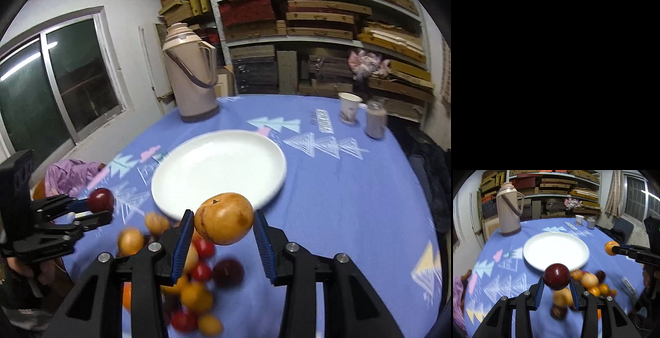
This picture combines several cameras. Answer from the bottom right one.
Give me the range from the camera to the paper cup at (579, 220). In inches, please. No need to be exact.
23 in, roughly.
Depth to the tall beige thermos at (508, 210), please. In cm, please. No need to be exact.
It's roughly 35 cm from the lens.
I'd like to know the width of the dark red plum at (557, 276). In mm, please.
Somewhere near 38 mm.
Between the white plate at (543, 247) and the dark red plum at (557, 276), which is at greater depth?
That would be the white plate.
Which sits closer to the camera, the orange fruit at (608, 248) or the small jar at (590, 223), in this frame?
Going with the orange fruit.
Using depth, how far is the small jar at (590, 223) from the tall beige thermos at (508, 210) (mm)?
Estimated: 592 mm.
